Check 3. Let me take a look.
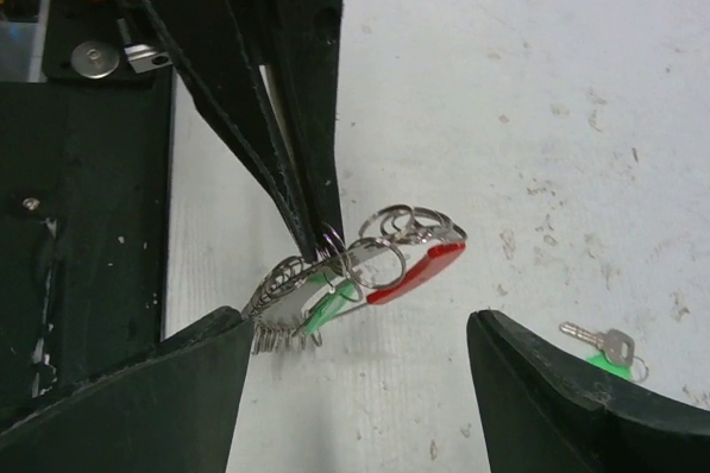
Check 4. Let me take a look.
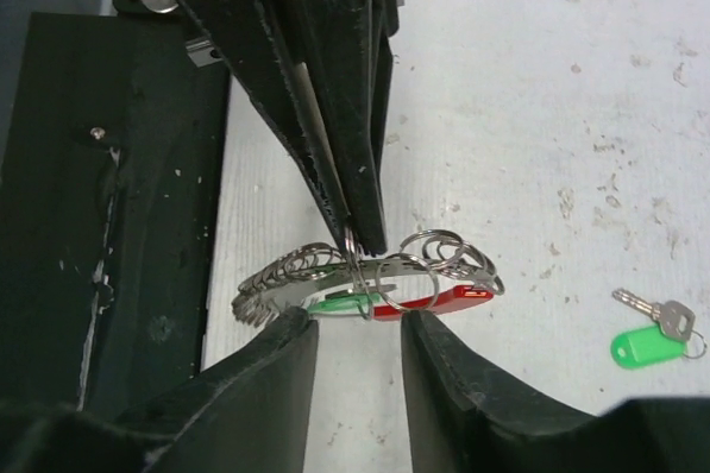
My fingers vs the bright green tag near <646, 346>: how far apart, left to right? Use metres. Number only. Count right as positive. 0.18
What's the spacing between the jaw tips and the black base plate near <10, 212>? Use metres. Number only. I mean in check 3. 0.27
